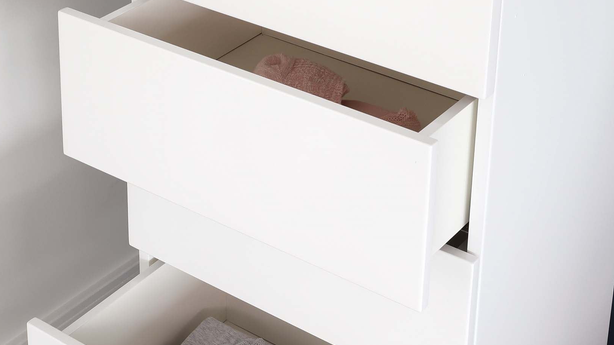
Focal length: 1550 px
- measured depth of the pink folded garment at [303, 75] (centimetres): 186
